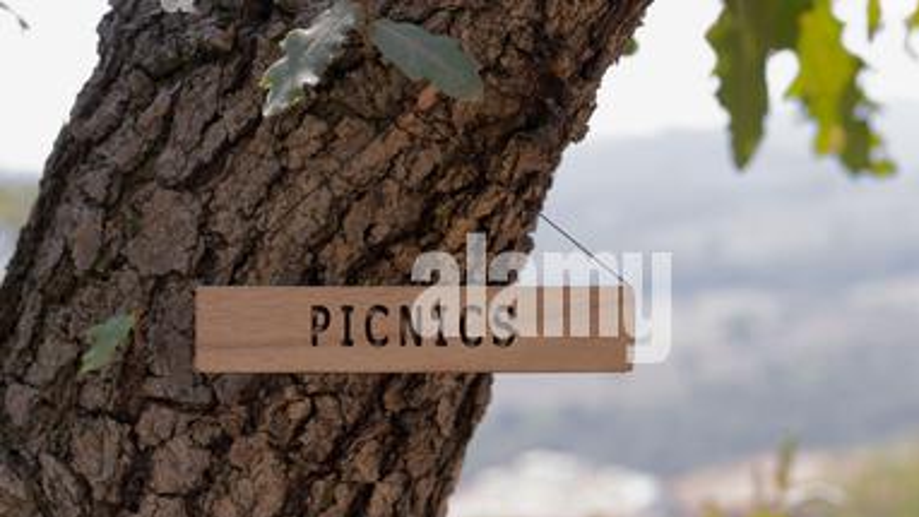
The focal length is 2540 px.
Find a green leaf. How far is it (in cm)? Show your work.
Position in the image: (429, 58)
Edge pixels: (371, 25), (482, 90)
Size in the image = √((482 − 371)² + (90 − 25)²) = 129 px
Actual size ≈ 6.0 cm
Distance from the camera = focal length × actual size ÷ size in the image = 2540 × 6.0 ÷ 129 = 118.1 cm
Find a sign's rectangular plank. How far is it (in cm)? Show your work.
Position in the image: (402, 330)
Edge pixels: (196, 330), (629, 330)
Size in the image = 629 − 196 = 433 px
Actual size ≈ 21.0 cm
Distance from the camera = focal length × actual size ÷ size in the image = 2540 × 21.0 ÷ 433 = 123.2 cm
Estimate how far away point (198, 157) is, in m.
1.239
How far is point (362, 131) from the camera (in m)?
1.229
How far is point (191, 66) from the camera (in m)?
1.244
